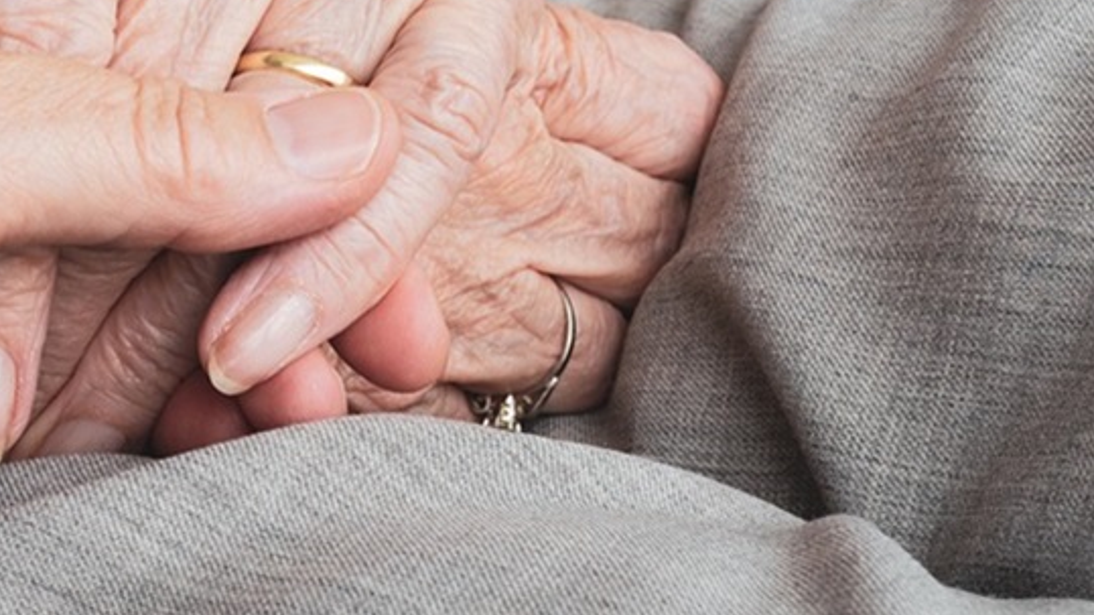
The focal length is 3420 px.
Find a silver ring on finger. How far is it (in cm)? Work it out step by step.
Position in the image: (530, 398)
Endpoints: (492, 429), (579, 319)
Size in pixels = sqrt((579 - 492)^2 + (429 - 319)^2) = 140 px
Physical size: about 2.1 cm
Distance from the camera = focal length * physical size / size in pixels = 3420 * 2.1 / 140 = 51.3 cm
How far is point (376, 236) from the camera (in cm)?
46.1
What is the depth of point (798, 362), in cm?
45.4
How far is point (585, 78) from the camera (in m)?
0.511
